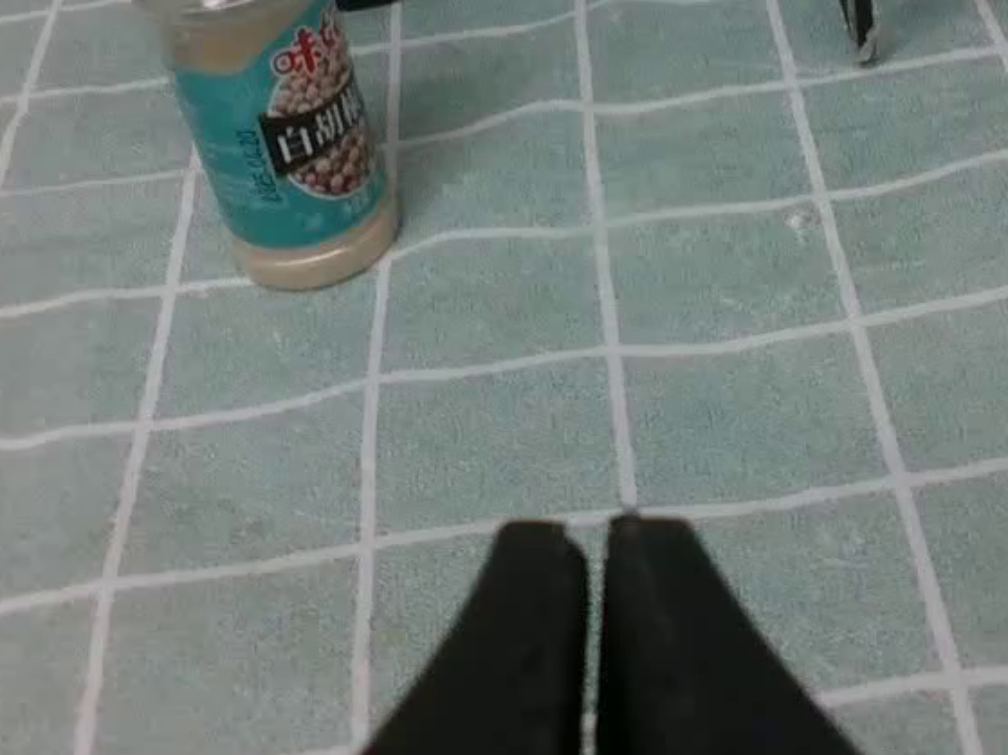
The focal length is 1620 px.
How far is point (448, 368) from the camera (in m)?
0.326
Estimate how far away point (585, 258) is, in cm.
34.4
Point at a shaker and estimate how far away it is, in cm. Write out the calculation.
Location: (260, 42)
Edge pixels: (165, 63), (334, 7)
Size in the image = √((334 - 165)² + (63 - 7)²) = 178 px
Real size ≈ 3.4 cm
Distance from the camera = focal length × real size / size in the image = 1620 × 3.4 / 178 = 30.9 cm
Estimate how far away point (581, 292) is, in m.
0.337
